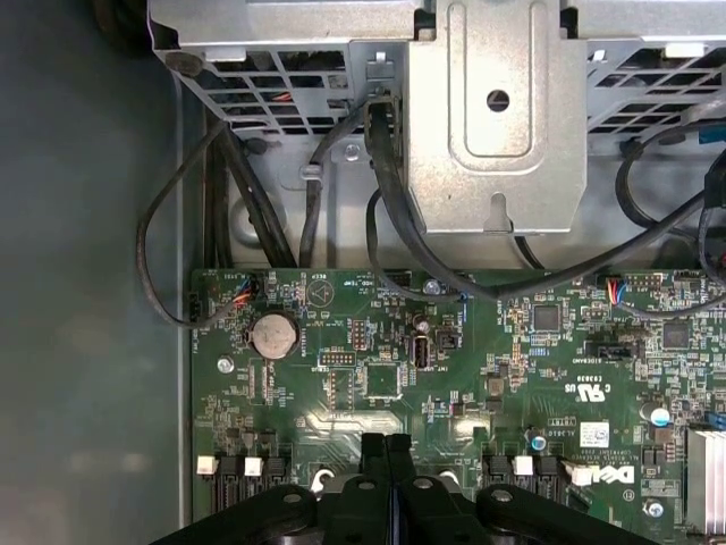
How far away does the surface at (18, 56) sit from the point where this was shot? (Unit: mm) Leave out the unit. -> 111
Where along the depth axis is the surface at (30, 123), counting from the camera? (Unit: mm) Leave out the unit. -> 114
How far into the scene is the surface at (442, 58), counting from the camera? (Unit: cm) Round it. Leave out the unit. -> 12
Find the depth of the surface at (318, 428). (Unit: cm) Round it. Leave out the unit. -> 21
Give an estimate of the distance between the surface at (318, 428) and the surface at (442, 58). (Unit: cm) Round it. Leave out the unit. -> 16
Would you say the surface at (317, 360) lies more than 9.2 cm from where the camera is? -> Yes
